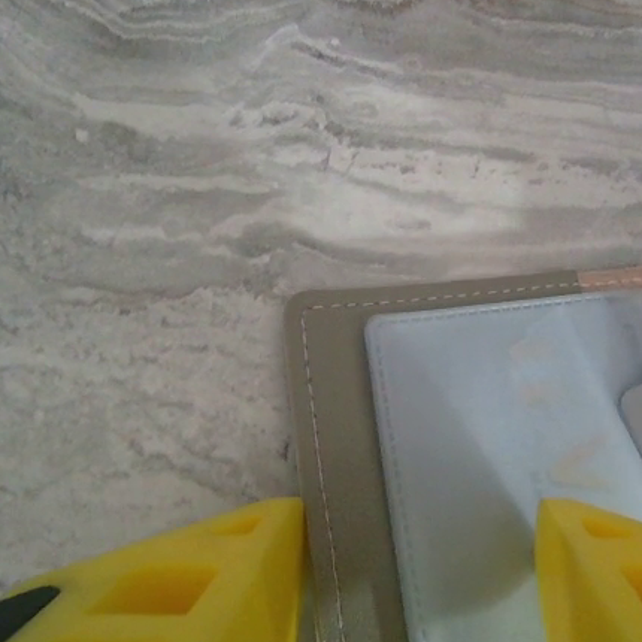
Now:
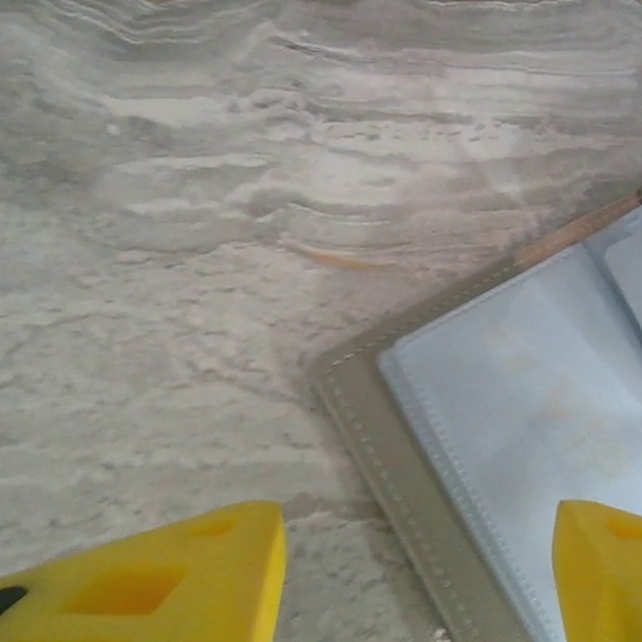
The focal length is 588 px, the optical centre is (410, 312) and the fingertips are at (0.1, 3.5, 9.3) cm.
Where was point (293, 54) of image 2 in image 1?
[318, 64]
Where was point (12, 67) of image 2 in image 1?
out of view
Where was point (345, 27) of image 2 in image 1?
[385, 39]
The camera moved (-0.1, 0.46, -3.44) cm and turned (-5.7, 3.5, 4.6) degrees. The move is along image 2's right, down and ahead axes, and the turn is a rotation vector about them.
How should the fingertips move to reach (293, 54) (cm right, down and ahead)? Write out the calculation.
In image 1: (318, 64)
Lens distortion: small
With the camera's turn undone = (318, 64) rotated by (5.7, -3.5, -4.6) degrees = (252, -2)
Disparity in y = -2 - 54 = -56 px
Pixels from centre = -2 - 312 = -314 px
Depth = (focal length × move down - pixels from centre × move ahead) / disparity = (588 × 0.46 - (-314) × (-3.44)) / (-56) = (270.48 - 1080.16) / (-56) = -809.68 / (-56) = 14.5 cm
Right of the camera = (x - centre x) × depth / focal length = (293 - 410) × 14.5 / 588 = -2.9 cm
Down from the camera = (y - centre y) × depth / focal length = (54 - 312) × 14.5 / 588 = -6.4 cm
From the fingertips = (right, down, depth) - fingertips = (-2.9, -6.4, 14.5) - (0.1, 3.5, 9.3) = (-3.0, -9.9, 5.2) cm
Between the fingers? no
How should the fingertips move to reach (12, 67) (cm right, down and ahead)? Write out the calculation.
In image 1: out of view, so can't triangulate
Depth ≈ 13.0 cm
Right of the camera = (x - centre x) × depth / focal length = (12 - 410) × 13.0 / 588 = -8.8 cm
Down from the camera = (y - centre y) × depth / focal length = (67 - 312) × 13.0 / 588 = -5.4 cm
From the fingertips = (right, down, depth) - fingertips = (-8.8, -5.4, 13.0) - (0.1, 3.5, 9.3) = (-8.9, -8.9, 3.7) cm
Between the fingers? no
